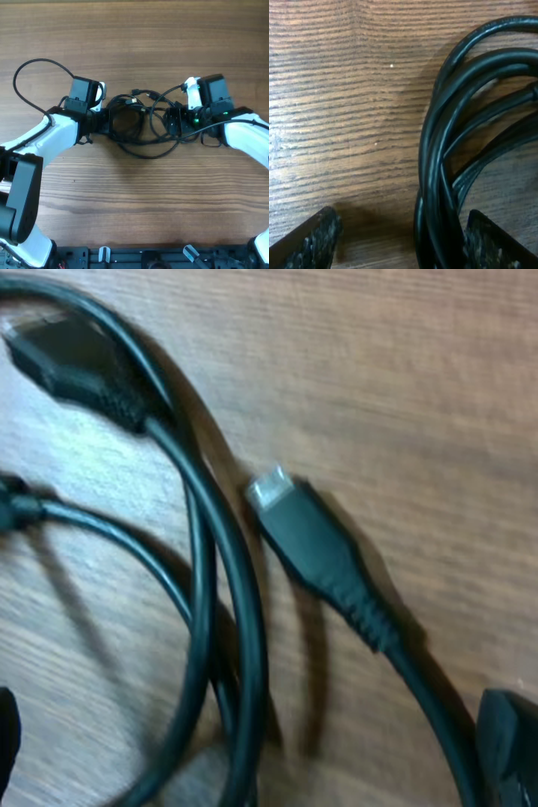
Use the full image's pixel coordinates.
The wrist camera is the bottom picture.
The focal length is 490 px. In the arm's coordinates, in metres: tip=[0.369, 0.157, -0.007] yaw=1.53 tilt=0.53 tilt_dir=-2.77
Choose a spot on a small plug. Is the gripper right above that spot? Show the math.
Small plug: at (296, 530)
Going straight down, the gripper lands at: (264, 700)
Offset right in the image ≈ 0.008 m
Offset up in the image ≈ 0.036 m
Image right, in the arm's axes = (cos(yaw), sin(yaw)) = (cos(1.53), sin(1.53)) = (0.041, 0.999)
Image up, in the arm's axes = (-sin(yaw), cos(yaw)) = (-0.999, 0.041)
Move = offset right × image right + offset up × image up = 0.008 × (0.041, 0.999) + 0.036 × (-0.999, 0.041) = (-0.036, 0.009) m
Goal = tip + move = (0.369, 0.157) + (-0.036, 0.009) = (0.333, 0.166) m
Distance to move = √((-0.036)² + 0.009²) = 0.037 m
Lined up (within 0.02 m)? 0.037 ≥ 0.02, so no
